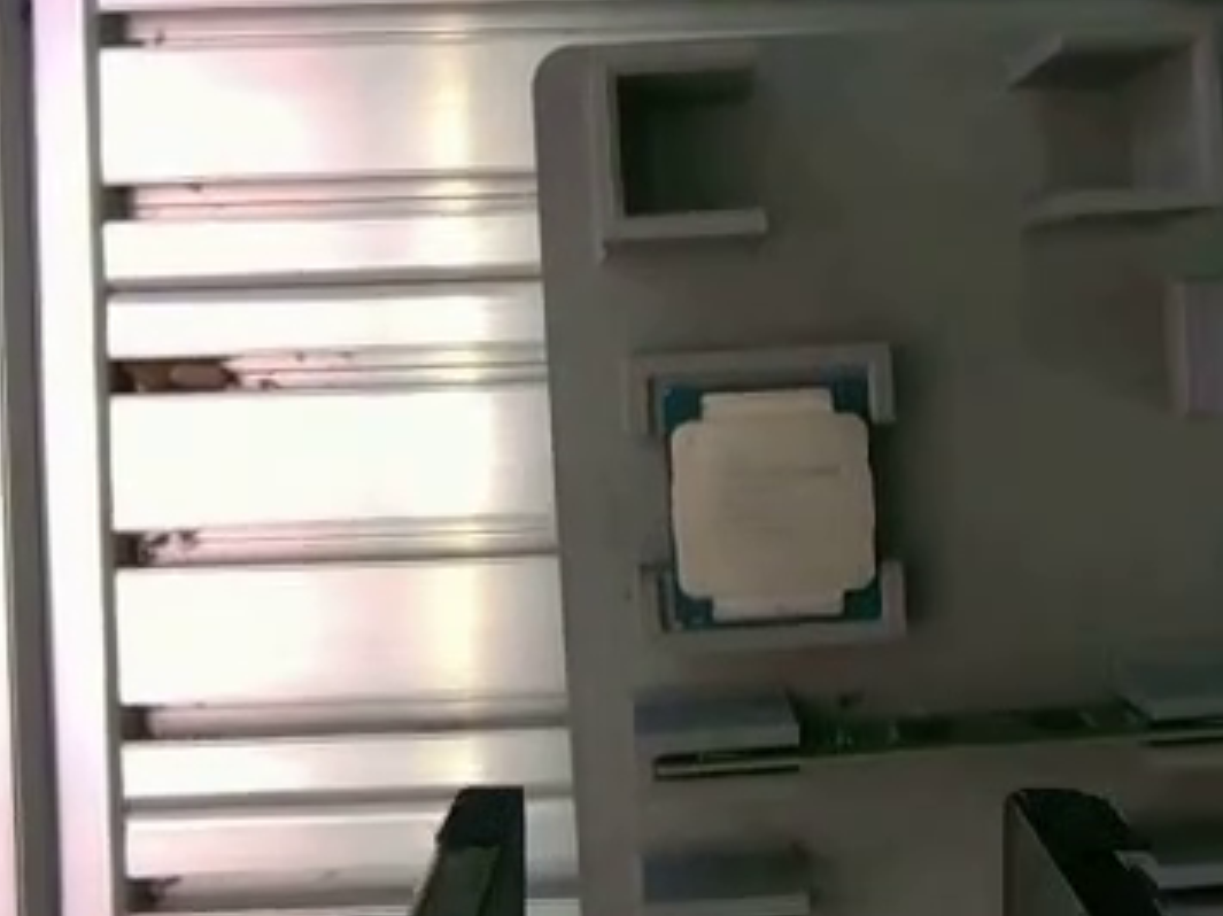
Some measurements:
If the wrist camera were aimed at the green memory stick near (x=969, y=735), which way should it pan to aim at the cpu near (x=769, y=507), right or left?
left
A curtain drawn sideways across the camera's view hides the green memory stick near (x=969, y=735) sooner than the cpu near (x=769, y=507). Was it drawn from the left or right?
right
